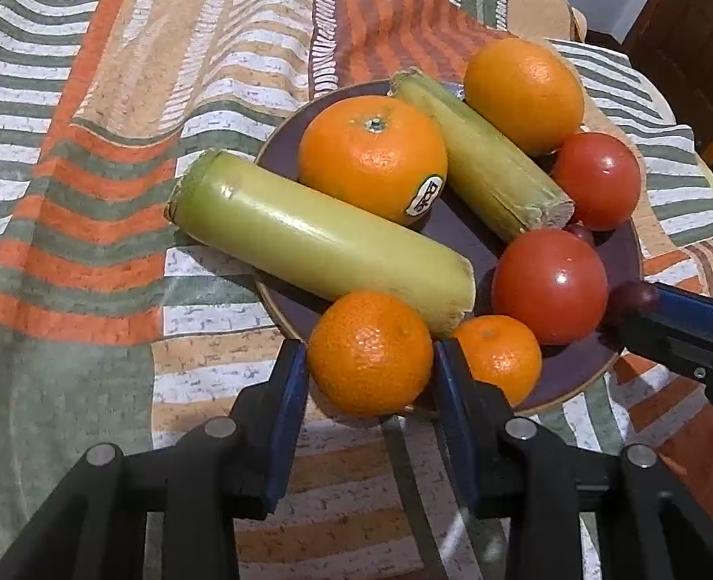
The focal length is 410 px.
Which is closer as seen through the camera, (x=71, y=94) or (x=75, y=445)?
(x=75, y=445)

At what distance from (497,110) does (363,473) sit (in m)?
0.168

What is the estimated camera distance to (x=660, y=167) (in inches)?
9.43

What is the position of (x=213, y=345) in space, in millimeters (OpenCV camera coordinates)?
(-53, 22, 147)

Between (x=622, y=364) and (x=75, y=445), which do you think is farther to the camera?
(x=622, y=364)

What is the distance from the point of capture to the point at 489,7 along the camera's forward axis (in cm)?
33.5

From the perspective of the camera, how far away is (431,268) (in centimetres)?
13.9

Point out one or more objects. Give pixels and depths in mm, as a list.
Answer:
- striped cloth [39, 149]: 179 mm
- plate [621, 243]: 180 mm
- small orange [370, 353]: 107 mm

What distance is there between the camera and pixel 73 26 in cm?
20.6

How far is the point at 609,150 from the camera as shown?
15.7 cm

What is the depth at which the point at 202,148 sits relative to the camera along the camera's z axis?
0.573ft

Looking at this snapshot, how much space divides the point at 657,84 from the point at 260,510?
2.276 m

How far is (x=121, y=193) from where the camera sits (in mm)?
176

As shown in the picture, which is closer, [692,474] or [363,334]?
[363,334]

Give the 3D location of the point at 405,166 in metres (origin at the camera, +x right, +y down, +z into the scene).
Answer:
(0.018, -0.046, 0.150)

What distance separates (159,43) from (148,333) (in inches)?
7.95

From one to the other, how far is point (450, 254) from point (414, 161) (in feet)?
0.126

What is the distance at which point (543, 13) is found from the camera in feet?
1.208
